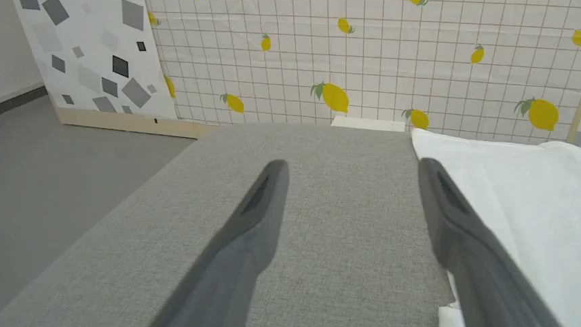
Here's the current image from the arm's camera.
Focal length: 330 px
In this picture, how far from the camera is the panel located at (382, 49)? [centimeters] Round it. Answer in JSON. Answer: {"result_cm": 89}
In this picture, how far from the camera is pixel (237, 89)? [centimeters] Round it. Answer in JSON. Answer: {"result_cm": 112}
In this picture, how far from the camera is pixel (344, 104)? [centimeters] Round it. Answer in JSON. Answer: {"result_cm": 102}
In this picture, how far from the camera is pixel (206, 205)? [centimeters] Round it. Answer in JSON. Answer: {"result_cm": 38}
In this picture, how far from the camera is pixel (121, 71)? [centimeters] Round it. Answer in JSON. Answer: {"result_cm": 122}
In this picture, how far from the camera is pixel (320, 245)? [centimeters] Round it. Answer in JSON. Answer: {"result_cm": 31}
